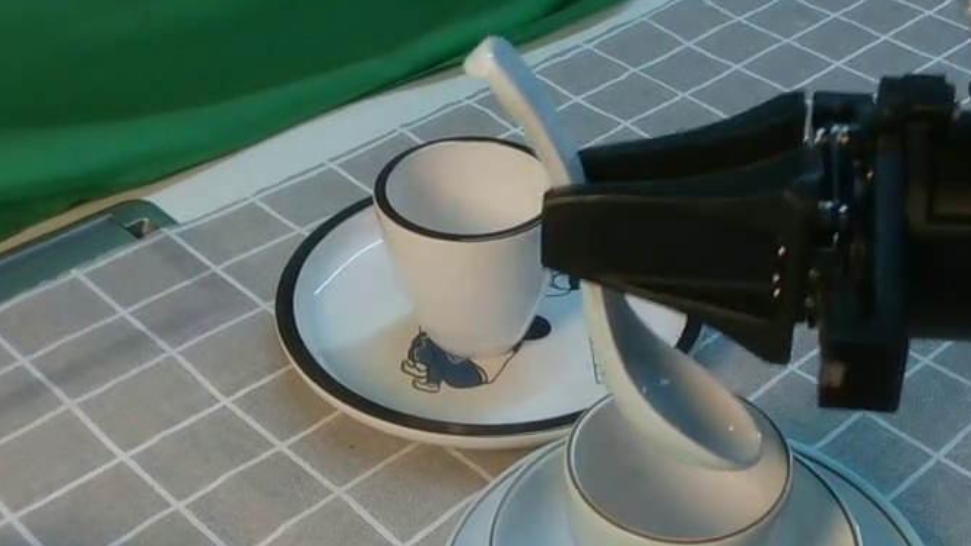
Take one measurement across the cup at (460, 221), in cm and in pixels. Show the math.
Physical size ≈ 9.3 cm
Endpoints: (460, 137), (460, 356)
Size in pixels = 356 − 137 = 219 px
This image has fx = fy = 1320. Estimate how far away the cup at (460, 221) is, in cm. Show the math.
Distance from the camera = focal length × physical size / size in pixels = 1320 × 9.3 / 219 = 56.1 cm
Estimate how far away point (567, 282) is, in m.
0.62
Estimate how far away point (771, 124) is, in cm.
35.0
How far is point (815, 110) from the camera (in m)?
0.35
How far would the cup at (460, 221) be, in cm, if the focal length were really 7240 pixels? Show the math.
Distance from the camera = focal length × physical size / size in pixels = 7240 × 9.3 / 219 = 307.5 cm
